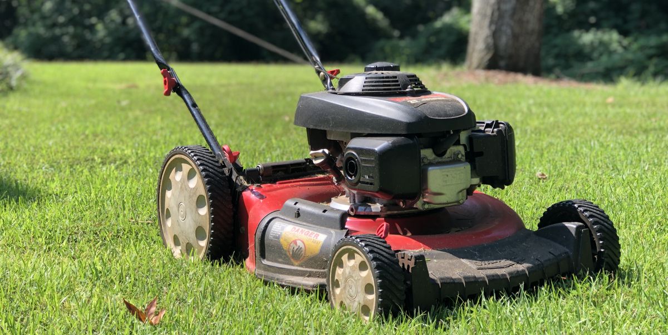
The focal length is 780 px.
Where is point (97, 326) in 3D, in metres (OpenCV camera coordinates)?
(-0.69, 0.47, 2.29)

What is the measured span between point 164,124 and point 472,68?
208 inches

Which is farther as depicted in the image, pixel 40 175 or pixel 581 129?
pixel 581 129

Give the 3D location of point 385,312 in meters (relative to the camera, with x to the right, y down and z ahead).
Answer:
(0.15, 0.41, 2.21)

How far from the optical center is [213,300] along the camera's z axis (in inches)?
98.3

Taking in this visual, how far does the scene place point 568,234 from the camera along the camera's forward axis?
102 inches

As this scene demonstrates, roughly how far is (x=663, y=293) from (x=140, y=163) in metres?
3.16

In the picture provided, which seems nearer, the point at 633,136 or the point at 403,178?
the point at 403,178

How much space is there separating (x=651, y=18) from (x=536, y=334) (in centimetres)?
1412

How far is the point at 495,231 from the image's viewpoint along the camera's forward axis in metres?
2.66

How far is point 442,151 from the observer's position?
8.33 feet

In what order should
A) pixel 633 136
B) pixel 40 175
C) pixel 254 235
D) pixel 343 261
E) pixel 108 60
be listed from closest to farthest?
pixel 343 261 < pixel 254 235 < pixel 40 175 < pixel 633 136 < pixel 108 60

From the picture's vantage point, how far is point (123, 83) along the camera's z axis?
10969 mm

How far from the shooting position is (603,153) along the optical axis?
4.71 m

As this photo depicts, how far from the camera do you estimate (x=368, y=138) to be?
249 centimetres

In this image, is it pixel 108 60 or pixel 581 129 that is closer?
pixel 581 129

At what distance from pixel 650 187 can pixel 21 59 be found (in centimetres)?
954

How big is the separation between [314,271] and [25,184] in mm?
2155

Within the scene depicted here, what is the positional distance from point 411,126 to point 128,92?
770 cm

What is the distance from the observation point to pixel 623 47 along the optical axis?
46.1 feet

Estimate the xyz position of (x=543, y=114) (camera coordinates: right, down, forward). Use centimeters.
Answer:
(179, -45, 667)

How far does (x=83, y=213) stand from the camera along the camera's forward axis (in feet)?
11.4

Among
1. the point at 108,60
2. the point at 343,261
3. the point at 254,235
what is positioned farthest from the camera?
the point at 108,60
